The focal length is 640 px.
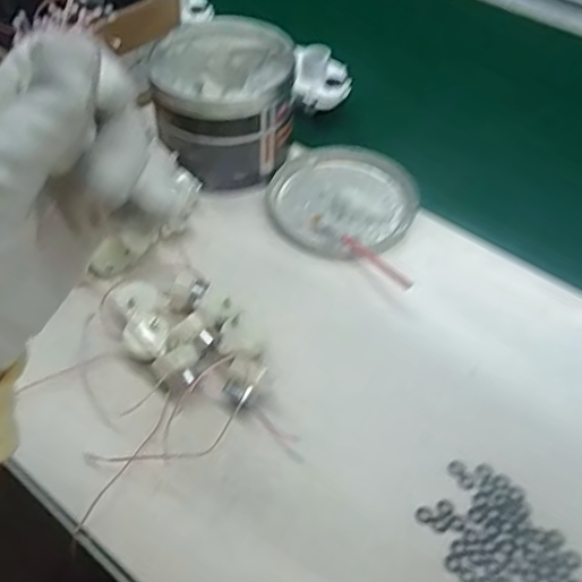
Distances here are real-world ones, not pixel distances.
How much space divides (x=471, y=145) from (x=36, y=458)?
751mm

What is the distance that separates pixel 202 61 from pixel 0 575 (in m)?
0.52

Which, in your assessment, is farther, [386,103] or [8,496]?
[386,103]

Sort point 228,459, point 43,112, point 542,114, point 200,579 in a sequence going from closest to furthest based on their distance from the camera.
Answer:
1. point 43,112
2. point 200,579
3. point 228,459
4. point 542,114

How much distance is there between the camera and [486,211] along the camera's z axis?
949 mm

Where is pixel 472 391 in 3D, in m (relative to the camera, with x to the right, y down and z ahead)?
(0.131, 0.072, 0.471)

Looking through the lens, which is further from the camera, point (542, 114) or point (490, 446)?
point (542, 114)

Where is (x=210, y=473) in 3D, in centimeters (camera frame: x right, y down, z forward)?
(-5.3, 11.9, 41.6)

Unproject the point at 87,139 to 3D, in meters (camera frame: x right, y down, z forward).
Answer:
(-0.068, -0.051, 0.213)

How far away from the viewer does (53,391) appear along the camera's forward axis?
0.45m

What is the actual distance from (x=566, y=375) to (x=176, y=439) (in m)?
0.29

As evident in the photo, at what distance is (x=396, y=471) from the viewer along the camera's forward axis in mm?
429

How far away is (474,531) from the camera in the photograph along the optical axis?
40.5 cm

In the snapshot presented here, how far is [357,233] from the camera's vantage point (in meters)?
0.58

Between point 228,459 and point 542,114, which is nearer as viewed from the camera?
point 228,459

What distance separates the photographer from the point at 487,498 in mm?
420

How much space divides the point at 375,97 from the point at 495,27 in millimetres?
181

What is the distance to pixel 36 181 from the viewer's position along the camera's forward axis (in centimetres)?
21.1

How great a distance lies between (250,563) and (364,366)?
0.16 metres

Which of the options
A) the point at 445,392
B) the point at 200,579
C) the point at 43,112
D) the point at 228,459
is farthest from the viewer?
the point at 445,392

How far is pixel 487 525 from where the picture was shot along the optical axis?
0.41m

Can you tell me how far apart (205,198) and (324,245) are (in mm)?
119

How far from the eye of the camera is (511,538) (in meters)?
0.40
